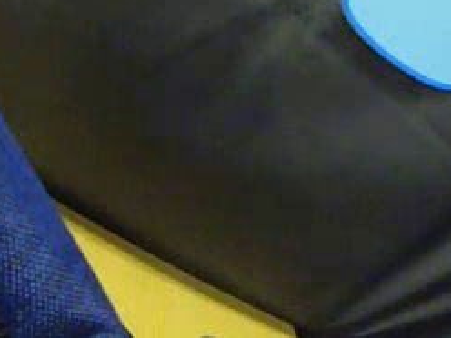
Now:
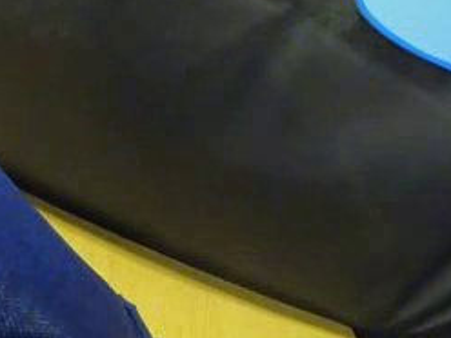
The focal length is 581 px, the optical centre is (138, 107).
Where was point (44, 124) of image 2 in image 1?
[13, 93]
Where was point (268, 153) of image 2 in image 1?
[233, 144]
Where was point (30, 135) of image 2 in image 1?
out of view
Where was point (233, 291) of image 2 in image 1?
[182, 279]
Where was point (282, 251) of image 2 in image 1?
[234, 243]
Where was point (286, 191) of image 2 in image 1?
[246, 183]
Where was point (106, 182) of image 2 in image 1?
[68, 157]
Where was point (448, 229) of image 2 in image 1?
[399, 237]
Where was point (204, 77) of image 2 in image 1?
[181, 61]
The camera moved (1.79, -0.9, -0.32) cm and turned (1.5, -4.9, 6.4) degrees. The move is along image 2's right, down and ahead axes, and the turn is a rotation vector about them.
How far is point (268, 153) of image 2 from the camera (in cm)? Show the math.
In image 1: (233, 144)
Lens distortion: too large to triangulate
Depth ≈ 52.8 cm
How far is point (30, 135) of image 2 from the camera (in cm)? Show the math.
In image 1: out of view, so can't triangulate
Depth ≈ 54.5 cm
